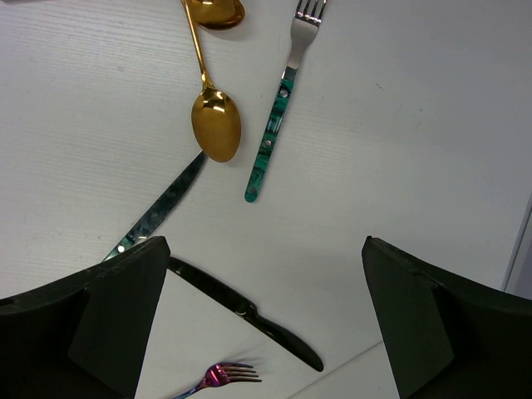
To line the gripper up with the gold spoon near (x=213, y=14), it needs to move 1.7 inches to the left.
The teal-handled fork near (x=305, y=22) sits 8.8 inches from the gripper's fingertips.
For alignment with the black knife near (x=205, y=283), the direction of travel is left.
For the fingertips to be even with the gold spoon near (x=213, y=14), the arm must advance 8.1 inches.
